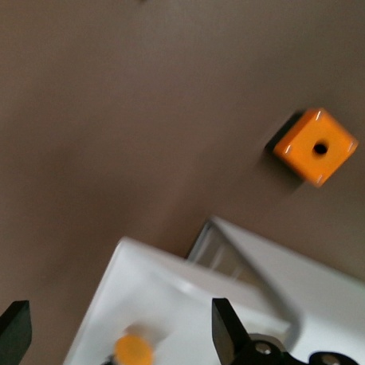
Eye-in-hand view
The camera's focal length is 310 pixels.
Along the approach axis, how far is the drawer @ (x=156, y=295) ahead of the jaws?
roughly 11.5 centimetres
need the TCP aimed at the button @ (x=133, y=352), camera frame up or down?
down
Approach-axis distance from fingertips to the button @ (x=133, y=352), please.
roughly 10.6 centimetres
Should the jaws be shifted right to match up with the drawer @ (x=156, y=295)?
yep
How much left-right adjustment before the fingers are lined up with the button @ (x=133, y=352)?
right: 0.4 centimetres
